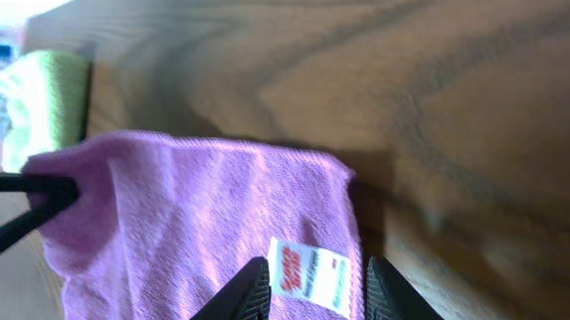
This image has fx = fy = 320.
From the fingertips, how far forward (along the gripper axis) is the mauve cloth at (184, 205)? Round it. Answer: 9 cm
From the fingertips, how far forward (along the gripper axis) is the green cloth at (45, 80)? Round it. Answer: 25 cm
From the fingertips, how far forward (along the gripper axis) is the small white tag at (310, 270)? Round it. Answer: 3 cm
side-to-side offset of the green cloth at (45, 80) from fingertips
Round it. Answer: 27 cm to the left
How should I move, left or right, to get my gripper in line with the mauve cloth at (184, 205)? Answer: Left
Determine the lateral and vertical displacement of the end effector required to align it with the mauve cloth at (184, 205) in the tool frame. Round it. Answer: 8 cm to the left, 3 cm down
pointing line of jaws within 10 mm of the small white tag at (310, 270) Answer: Nope
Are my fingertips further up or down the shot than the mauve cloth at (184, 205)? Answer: Down
